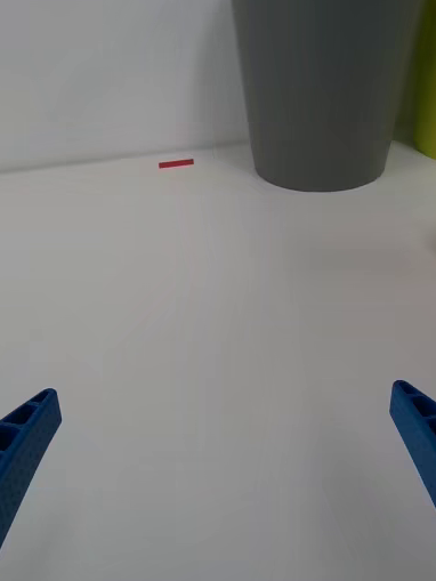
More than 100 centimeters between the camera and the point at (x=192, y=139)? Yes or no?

No

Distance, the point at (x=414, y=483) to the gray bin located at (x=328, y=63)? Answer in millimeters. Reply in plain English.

The actual distance between the point at (x=414, y=483) and the gray bin located at (x=328, y=63) is close to 345 millimeters.

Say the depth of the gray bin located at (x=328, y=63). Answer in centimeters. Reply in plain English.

The camera is separated from the gray bin located at (x=328, y=63) by 39.3 centimeters.

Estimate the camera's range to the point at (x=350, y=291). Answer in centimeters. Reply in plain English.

The distance between the lens and the point at (x=350, y=291) is 35.0 centimeters.

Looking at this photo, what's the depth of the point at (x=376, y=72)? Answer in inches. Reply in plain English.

The camera is separated from the point at (x=376, y=72) by 15.8 inches.

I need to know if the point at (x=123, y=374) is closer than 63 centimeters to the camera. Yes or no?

Yes

